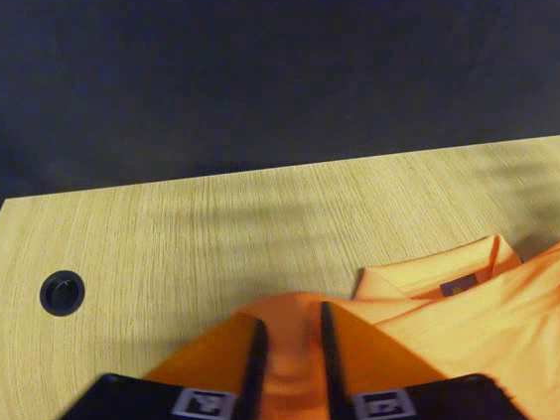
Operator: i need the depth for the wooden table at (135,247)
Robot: 29.6 cm
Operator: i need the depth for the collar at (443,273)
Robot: 25.5 cm
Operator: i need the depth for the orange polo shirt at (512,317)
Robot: 21.2 cm
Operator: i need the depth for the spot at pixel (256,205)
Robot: 32.6 cm
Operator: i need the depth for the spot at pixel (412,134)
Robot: 33.5 cm
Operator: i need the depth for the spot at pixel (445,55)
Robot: 23.6 cm
